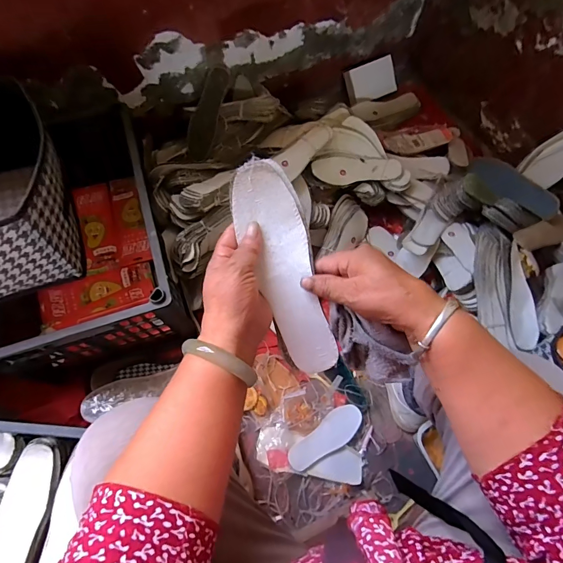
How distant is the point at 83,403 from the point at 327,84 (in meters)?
1.099

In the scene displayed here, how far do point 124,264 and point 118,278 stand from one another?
0.119 ft

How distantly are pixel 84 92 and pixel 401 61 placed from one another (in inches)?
39.09

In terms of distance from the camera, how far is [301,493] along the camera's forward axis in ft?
2.344

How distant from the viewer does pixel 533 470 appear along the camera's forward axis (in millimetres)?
275

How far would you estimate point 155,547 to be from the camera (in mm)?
249

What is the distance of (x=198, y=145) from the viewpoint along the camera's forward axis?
90.1cm

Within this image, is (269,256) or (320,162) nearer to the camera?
(269,256)

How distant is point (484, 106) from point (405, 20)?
0.377 meters

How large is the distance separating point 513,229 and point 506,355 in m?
0.627

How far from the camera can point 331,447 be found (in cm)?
73.2

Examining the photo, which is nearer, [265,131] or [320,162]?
[320,162]

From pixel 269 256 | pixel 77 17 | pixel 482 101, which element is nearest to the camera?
pixel 269 256

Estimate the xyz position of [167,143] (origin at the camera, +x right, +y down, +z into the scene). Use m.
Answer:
(-0.306, -0.370, 0.963)

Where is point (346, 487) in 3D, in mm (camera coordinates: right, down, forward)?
(130, 410, 715)

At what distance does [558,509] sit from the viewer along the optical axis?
0.270 m

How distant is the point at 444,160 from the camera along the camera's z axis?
3.030 feet

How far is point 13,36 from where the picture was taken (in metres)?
0.644

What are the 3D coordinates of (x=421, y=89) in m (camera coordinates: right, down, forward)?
(0.469, -0.642, 1.202)

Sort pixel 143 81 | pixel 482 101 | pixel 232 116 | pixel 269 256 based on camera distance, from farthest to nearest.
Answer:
pixel 482 101
pixel 232 116
pixel 143 81
pixel 269 256

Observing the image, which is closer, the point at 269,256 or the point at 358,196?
the point at 269,256

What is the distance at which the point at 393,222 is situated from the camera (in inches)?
38.52

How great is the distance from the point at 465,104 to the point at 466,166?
0.268 m
